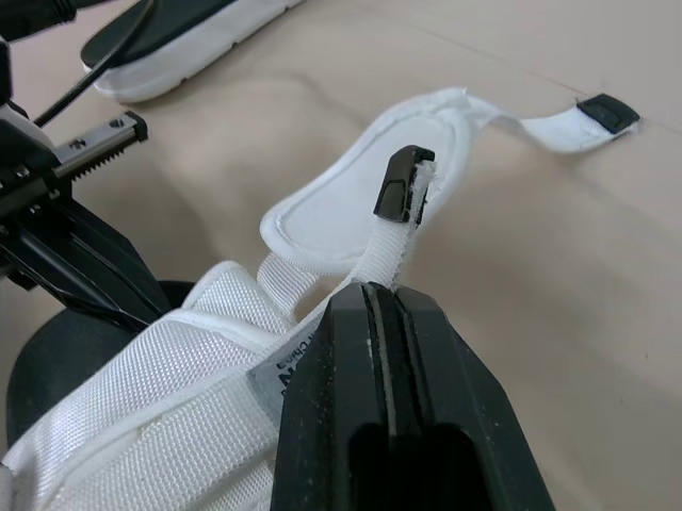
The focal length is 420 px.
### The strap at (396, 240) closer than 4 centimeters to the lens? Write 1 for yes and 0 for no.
0

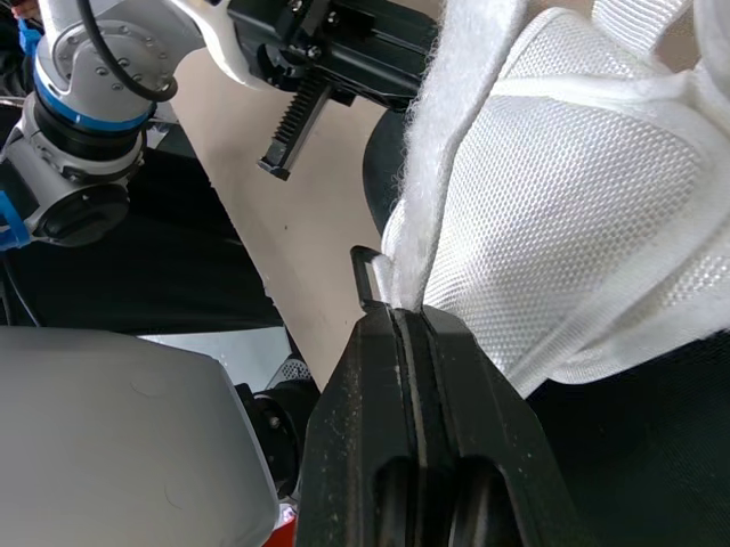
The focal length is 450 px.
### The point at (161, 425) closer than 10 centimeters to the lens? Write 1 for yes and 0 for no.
0

